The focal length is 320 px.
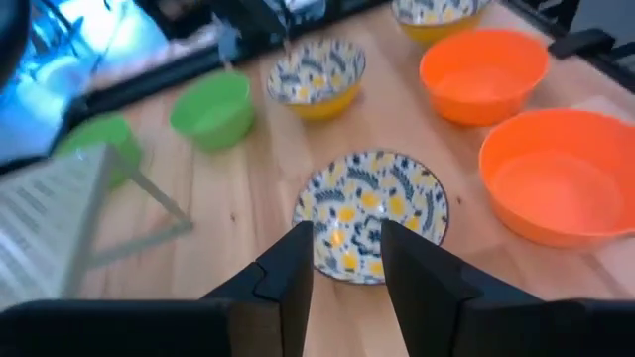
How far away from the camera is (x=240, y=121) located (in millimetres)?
412

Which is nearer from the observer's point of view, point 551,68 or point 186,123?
point 551,68

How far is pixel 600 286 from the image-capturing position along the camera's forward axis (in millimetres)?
226

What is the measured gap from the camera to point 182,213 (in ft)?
1.165

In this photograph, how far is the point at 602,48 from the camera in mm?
353

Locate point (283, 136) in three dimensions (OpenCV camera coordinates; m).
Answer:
(-0.047, -0.058, 0.414)

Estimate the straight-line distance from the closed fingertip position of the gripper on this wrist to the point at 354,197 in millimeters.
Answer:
195

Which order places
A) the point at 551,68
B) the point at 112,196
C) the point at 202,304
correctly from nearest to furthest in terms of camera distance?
the point at 202,304 → the point at 551,68 → the point at 112,196

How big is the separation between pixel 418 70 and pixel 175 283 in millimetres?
381

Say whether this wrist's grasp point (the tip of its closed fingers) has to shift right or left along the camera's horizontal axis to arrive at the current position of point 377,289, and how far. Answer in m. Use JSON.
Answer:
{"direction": "right", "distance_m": 0.038}

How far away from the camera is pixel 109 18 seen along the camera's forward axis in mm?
3391

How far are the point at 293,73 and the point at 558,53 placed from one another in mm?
313

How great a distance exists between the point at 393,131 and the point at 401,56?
0.143 metres

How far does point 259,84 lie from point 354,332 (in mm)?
386

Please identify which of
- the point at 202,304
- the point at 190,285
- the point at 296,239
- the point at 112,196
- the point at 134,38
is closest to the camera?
the point at 202,304

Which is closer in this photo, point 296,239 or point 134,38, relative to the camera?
point 296,239

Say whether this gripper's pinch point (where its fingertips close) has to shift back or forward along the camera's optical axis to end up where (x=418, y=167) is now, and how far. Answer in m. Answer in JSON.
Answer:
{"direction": "forward", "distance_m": 0.154}

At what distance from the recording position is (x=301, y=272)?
7.7 centimetres

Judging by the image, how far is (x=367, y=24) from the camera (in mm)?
516

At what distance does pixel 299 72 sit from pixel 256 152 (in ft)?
0.405

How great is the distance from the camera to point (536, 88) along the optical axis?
0.345 meters

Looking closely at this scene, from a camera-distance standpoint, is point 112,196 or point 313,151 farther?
point 112,196

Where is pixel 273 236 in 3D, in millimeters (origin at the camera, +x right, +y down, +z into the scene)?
(-47, 56, 328)

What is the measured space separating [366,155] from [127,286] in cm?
28.9

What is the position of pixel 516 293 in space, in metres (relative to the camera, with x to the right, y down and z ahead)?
(0.038, 0.021, 0.061)

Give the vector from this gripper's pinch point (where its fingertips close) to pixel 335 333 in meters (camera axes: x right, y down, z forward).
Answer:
(0.003, 0.103, 0.147)

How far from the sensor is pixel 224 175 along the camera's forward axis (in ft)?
1.318
